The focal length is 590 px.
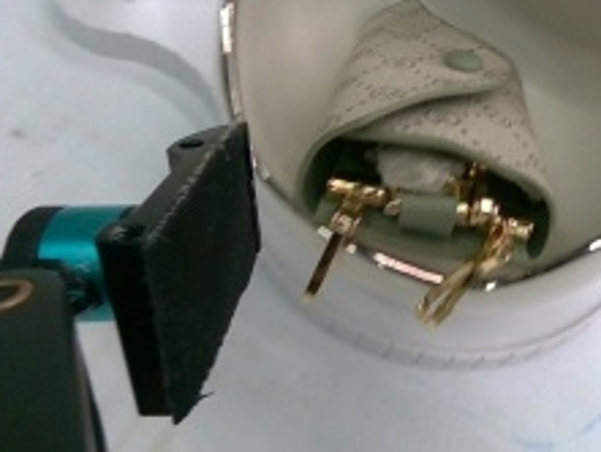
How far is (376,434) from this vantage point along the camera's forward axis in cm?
18.8

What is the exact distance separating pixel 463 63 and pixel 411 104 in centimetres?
2.4

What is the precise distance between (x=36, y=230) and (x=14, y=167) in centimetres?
15.0

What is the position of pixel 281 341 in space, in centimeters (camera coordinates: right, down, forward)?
(-0.5, 3.8, 20.0)

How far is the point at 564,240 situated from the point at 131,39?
183 millimetres

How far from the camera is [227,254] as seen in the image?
0.330 ft

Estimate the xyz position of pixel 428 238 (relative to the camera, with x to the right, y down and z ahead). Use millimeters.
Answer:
(29, 3, 132)

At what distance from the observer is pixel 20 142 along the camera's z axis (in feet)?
0.757

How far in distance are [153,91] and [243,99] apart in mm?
106

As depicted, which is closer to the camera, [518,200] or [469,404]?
[518,200]

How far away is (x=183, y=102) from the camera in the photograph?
239 millimetres

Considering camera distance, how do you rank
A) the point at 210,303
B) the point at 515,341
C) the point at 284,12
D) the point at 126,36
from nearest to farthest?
the point at 210,303 < the point at 284,12 < the point at 515,341 < the point at 126,36

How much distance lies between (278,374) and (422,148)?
0.098m

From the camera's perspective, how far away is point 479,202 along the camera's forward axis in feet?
0.414

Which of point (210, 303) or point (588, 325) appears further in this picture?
point (588, 325)

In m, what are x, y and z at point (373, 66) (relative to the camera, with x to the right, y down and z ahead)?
(0.019, -0.041, 0.149)

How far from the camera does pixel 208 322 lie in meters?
0.094

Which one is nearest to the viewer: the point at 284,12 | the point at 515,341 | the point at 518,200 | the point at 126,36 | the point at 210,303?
the point at 210,303

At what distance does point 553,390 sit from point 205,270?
14.9cm

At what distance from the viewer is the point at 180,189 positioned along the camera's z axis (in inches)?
3.44

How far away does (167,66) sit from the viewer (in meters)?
0.241

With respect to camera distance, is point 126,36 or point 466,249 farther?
point 126,36

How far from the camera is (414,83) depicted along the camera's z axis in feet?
0.457
